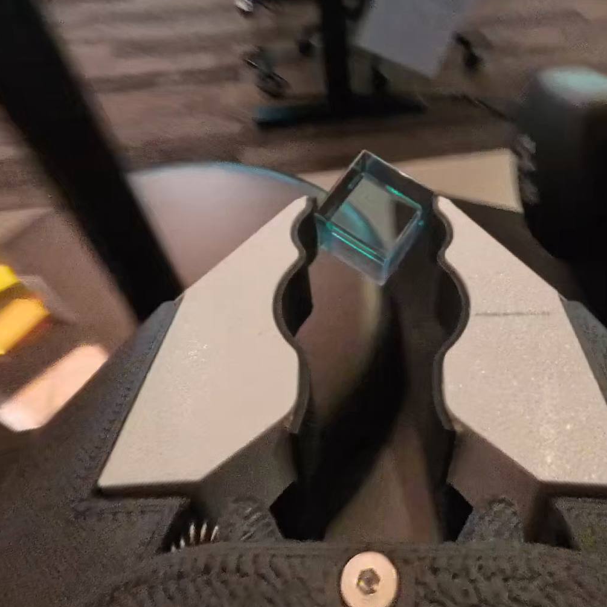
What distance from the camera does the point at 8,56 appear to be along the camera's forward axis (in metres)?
0.147

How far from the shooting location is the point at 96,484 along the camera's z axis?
72 mm

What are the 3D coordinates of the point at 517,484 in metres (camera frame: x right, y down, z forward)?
(0.029, 0.024, 0.064)

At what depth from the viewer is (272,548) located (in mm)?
58

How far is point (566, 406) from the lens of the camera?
0.070 m

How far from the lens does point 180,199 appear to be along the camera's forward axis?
0.298 m

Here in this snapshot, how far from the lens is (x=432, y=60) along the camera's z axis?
133.5cm

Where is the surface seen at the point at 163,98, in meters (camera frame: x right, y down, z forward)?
(-0.481, -0.738, 1.745)

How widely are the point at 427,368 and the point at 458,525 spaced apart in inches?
2.56

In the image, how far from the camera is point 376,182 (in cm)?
12.9

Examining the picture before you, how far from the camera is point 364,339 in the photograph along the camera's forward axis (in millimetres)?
227

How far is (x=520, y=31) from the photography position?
1.814 m

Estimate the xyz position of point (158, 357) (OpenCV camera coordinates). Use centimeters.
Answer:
(-2.3, 0.8, 8.9)
